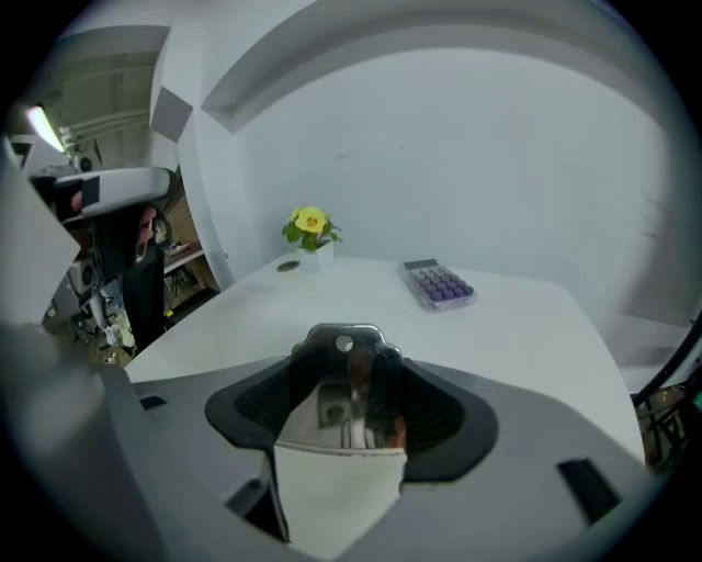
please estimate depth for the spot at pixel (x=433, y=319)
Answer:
23.2 centimetres.
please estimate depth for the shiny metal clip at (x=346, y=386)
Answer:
9.5 centimetres.
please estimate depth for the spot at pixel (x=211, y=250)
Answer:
75.7 centimetres.
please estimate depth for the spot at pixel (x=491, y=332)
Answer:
19.1 centimetres.
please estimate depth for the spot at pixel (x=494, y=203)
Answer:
32.1 centimetres.
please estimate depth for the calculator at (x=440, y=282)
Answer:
26.1 centimetres.
